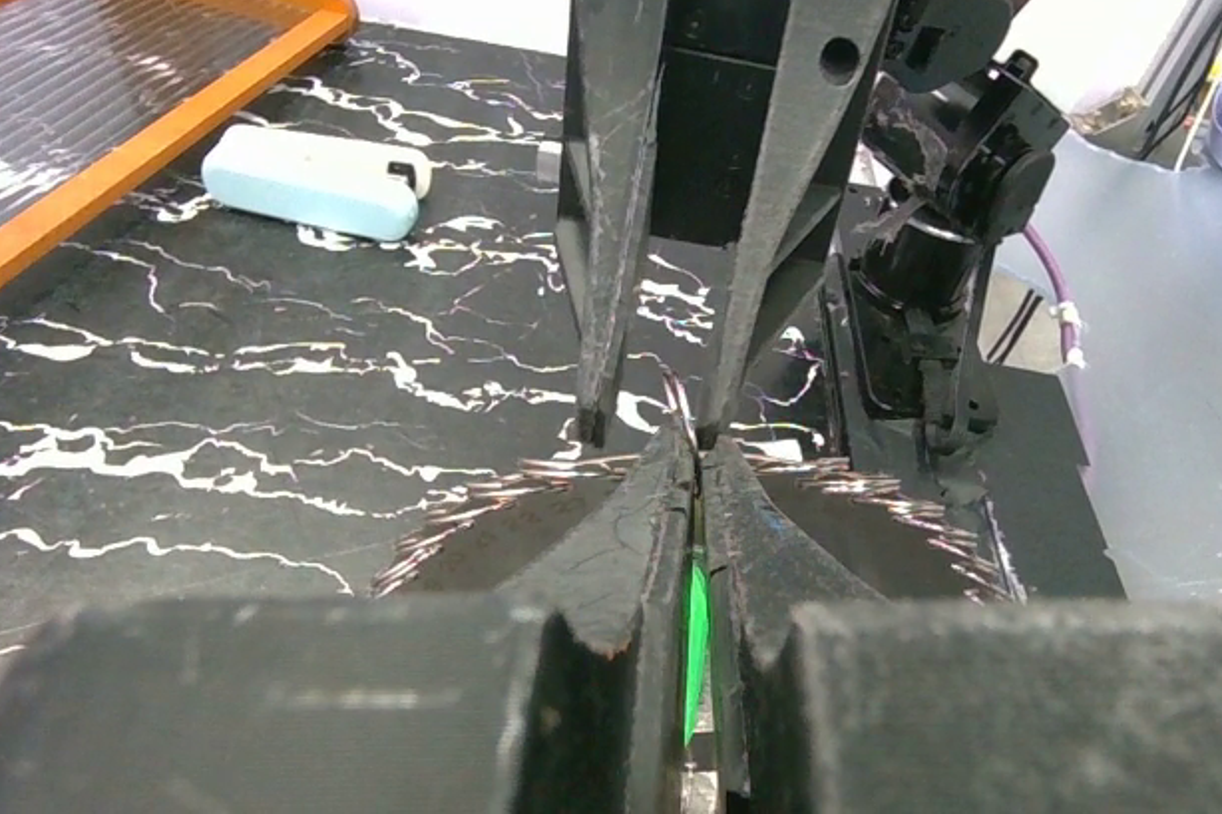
Question: The pale white-blue clip, length end to end?
Answer: The overall length of the pale white-blue clip works out to 4.2 inches.

Question: Estimate the distance from the camera to the pale white-blue clip.
Answer: The pale white-blue clip lies at roughly 16.9 inches from the camera.

